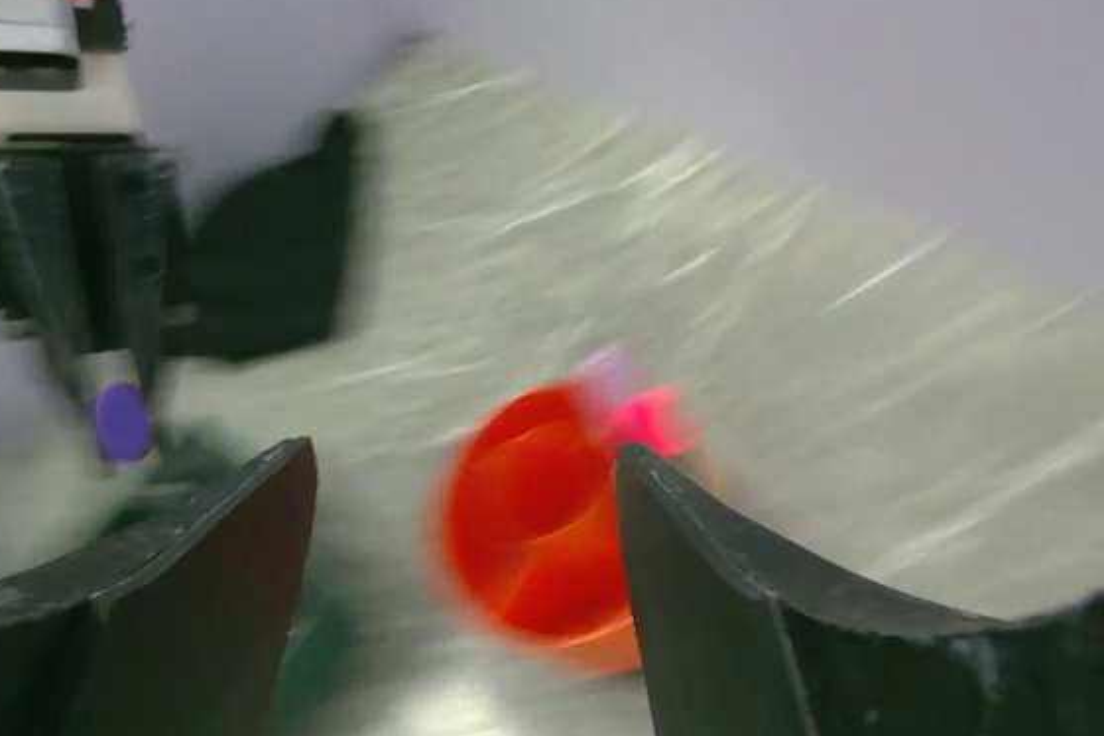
[request] Between the purple cap located at x=122, y=422 and the image centre, which has the smaller pixel x-coordinate, the object or the centre?
[reply] the object
[request] Someone sharing the camera's viewpoint is told to glance toward the purple cap located at x=122, y=422. With 12 o'clock straight ahead, should they glance nearer 9 o'clock or 3 o'clock?
[reply] 9 o'clock
